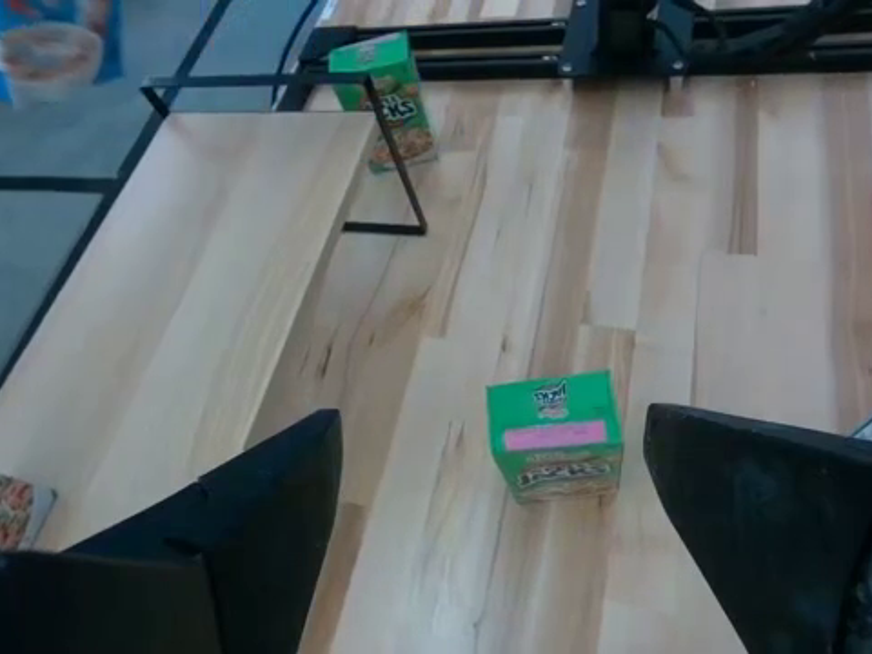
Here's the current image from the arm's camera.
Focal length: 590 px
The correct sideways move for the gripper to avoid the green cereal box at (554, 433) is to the left.
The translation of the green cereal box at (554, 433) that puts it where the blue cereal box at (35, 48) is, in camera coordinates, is 27.2 centimetres left, 20.2 centimetres up and 2.0 centimetres back.
